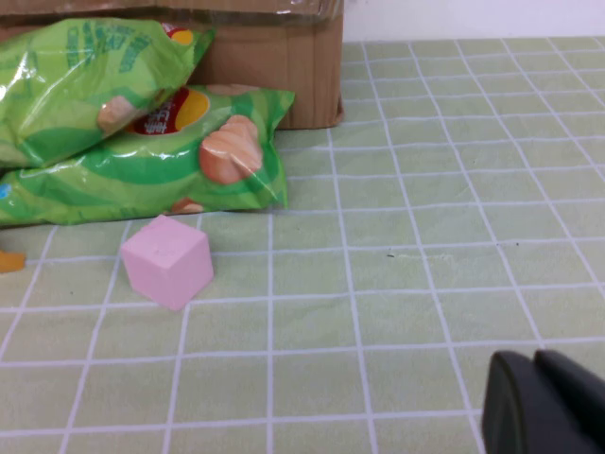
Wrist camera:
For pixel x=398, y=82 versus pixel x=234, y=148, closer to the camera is pixel x=234, y=148.
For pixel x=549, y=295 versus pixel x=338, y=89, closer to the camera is pixel x=549, y=295.
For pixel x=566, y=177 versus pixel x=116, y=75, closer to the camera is pixel x=116, y=75.
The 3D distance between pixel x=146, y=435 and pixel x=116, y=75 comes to 20.3 cm.
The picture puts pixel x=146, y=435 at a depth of 27.6 cm.
